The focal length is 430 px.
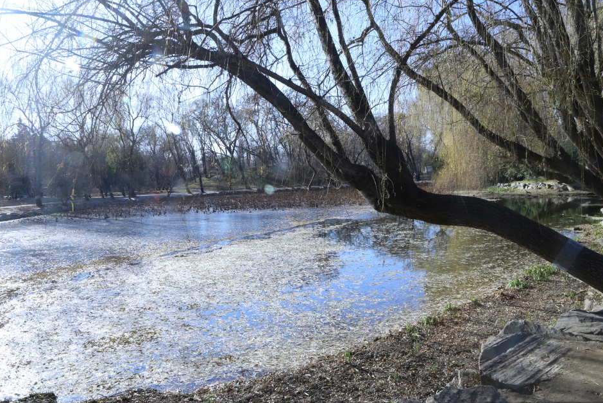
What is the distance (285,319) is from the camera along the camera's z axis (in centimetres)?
491

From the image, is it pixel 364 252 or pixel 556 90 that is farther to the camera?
pixel 364 252

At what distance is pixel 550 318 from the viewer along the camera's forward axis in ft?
13.5

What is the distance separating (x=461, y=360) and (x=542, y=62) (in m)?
2.20

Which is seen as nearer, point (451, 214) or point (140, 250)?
point (451, 214)

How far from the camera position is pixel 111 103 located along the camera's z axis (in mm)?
2785

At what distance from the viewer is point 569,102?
7.94ft

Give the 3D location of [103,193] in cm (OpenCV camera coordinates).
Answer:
(-1320, -51, 2906)

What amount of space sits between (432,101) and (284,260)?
16.0 feet

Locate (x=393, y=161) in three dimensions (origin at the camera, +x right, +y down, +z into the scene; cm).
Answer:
(56, -24, 264)

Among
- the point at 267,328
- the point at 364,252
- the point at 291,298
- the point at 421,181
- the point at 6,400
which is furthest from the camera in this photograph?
the point at 421,181

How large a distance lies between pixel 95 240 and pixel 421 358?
10.4 meters

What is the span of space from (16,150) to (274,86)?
1759mm

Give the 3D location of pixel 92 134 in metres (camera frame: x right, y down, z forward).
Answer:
(-1.22, -0.39, 2.54)

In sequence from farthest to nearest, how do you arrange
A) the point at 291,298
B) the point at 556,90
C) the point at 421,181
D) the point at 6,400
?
the point at 421,181 → the point at 291,298 → the point at 6,400 → the point at 556,90

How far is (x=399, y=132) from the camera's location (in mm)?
4328

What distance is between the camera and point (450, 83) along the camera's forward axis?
3.32 metres

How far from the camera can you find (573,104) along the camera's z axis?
2.49 meters

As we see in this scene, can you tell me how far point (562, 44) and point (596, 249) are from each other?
6.15 metres

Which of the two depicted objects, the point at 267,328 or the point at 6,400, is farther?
the point at 267,328

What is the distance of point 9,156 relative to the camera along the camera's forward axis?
353cm

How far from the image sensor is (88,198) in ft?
82.4

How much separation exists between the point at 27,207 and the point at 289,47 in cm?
2314
